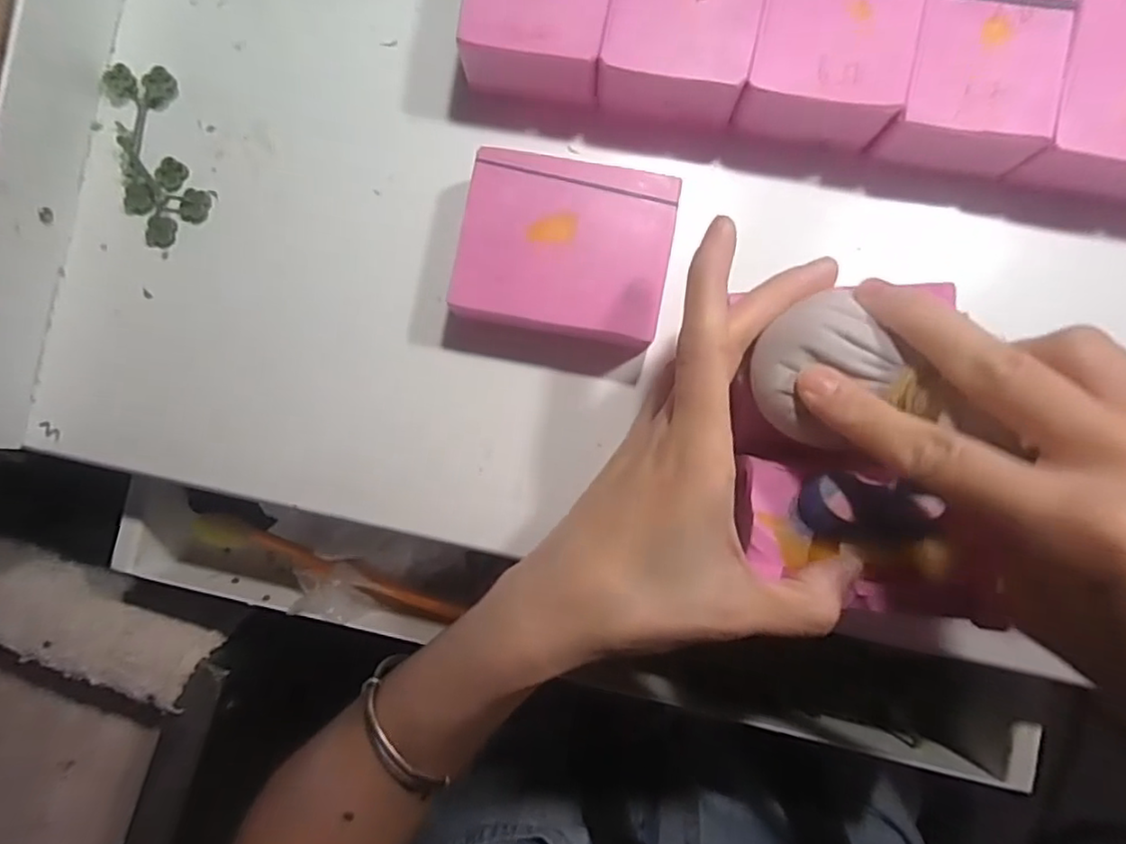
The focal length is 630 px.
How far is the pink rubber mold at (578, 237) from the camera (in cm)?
25.6
